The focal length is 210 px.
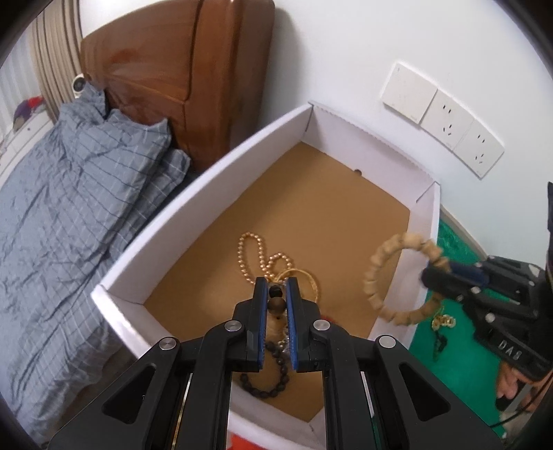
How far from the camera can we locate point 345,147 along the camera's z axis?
0.406 metres

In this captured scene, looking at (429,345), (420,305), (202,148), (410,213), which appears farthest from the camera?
(202,148)

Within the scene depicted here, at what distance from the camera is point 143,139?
1.779 feet

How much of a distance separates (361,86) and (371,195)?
226 millimetres

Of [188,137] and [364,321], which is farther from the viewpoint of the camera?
[188,137]

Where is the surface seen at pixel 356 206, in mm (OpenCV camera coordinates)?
(156, -43, 384)

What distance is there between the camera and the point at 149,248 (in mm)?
209

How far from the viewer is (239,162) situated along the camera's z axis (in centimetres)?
28.5

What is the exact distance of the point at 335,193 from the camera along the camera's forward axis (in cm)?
39.1

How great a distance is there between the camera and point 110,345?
49.0 centimetres

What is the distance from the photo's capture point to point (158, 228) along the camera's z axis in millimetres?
210

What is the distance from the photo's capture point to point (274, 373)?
23.4 centimetres

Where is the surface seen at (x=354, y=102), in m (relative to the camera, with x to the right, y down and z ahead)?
(0.162, -0.258, 0.360)

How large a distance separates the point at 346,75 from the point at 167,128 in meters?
0.517

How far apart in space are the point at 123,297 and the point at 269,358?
19.8 cm

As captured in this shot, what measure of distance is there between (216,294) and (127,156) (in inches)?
22.76

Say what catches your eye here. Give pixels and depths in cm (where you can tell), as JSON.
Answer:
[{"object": "dark bead bracelet", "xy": [273, 374]}, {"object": "gold bead necklace", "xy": [249, 258]}, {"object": "wooden headboard", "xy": [180, 69], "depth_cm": 36.8}, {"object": "green cloth", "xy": [445, 363]}, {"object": "white box", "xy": [221, 162], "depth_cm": 26.3}, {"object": "gold bangle", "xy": [307, 278]}]

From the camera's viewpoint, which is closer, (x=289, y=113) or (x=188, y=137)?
(x=289, y=113)
